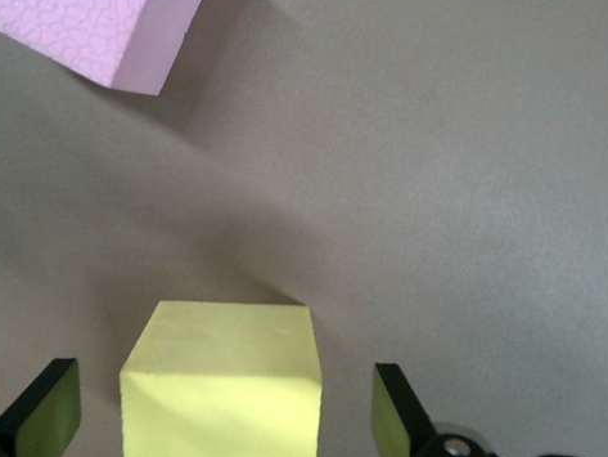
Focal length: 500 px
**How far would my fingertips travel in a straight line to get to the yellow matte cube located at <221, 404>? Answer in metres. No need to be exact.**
~0.01 m

